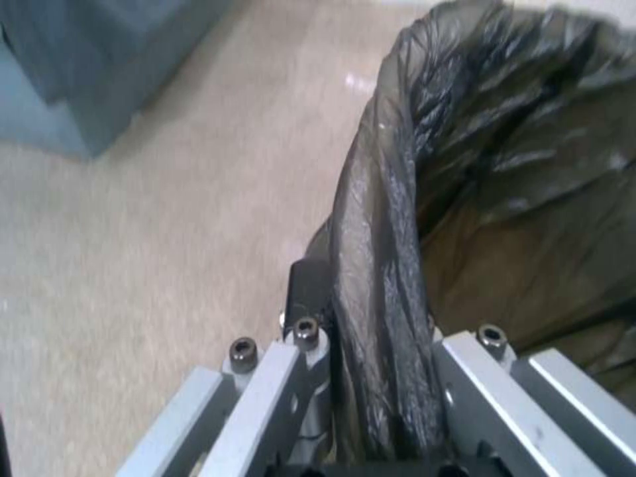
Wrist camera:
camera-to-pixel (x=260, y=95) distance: 73 cm.
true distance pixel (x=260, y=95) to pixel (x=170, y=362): 49 cm.
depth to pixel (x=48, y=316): 42 cm.
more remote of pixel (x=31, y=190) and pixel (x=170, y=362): Pixel (x=31, y=190).
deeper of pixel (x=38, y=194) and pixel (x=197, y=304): Pixel (x=38, y=194).
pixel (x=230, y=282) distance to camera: 47 cm.
